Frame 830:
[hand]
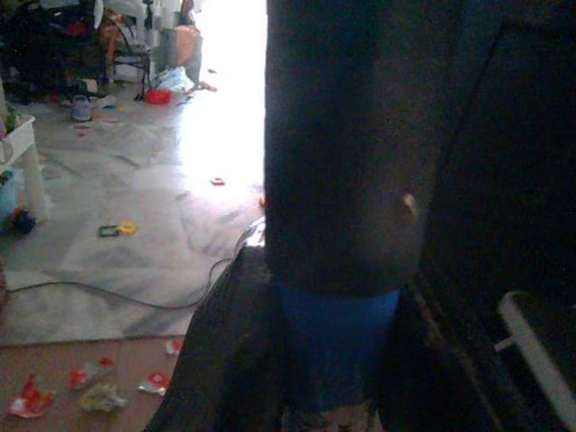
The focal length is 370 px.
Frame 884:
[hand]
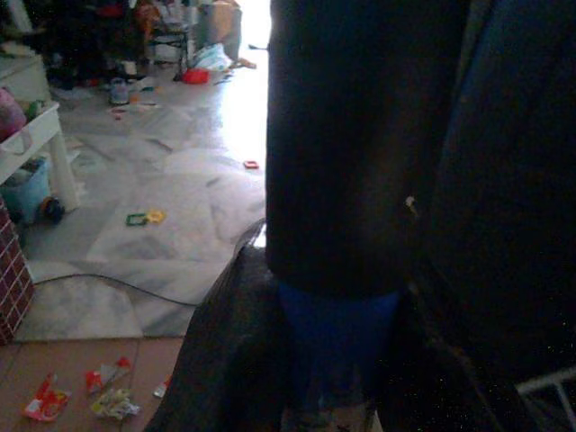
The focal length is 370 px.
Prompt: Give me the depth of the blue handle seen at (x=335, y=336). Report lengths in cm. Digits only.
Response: 6.1

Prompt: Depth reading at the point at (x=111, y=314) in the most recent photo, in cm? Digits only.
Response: 103.8

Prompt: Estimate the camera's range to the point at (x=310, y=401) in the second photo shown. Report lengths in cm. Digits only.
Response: 7.0

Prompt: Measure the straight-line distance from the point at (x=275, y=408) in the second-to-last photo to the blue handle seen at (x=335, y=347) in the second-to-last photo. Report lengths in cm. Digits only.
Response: 1.4

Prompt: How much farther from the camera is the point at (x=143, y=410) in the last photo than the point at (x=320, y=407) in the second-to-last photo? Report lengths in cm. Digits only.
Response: 77.2

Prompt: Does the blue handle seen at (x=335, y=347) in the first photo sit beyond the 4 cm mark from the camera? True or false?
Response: true

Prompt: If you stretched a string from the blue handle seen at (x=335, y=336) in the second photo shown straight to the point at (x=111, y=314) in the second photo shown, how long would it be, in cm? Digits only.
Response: 113.6

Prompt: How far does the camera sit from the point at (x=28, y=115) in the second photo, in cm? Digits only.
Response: 112.2

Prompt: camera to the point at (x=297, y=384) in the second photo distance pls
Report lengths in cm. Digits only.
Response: 6.9

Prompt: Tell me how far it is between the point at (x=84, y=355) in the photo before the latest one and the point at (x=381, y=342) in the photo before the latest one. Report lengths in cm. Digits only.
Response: 112.9

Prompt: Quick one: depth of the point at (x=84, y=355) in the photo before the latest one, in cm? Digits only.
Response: 97.3

